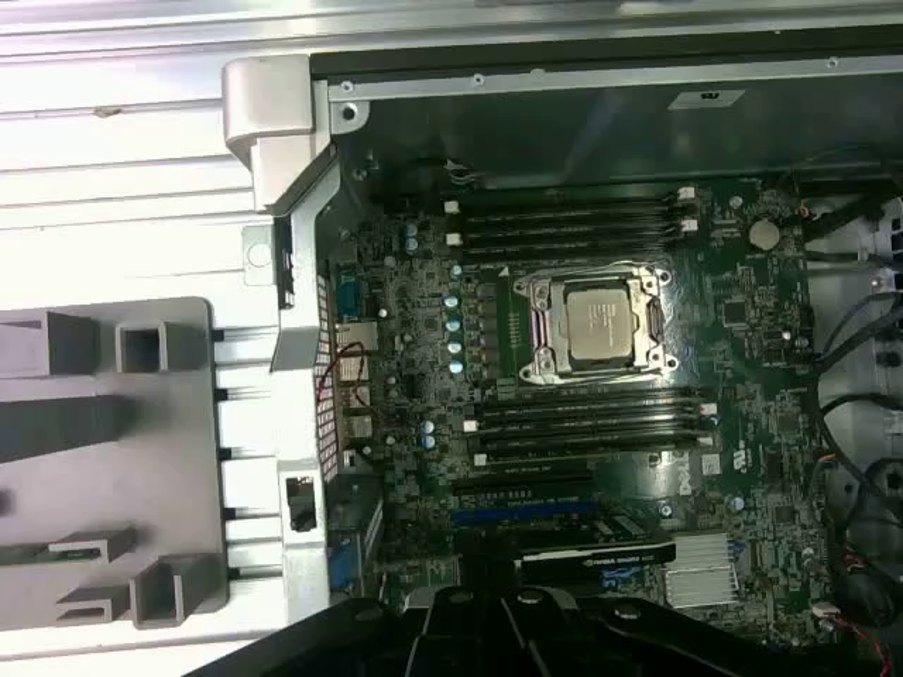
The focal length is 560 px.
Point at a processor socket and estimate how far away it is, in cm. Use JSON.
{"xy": [597, 323], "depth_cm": 35.2}
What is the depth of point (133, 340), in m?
0.334
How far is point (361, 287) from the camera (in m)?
0.357
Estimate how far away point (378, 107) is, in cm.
21.9
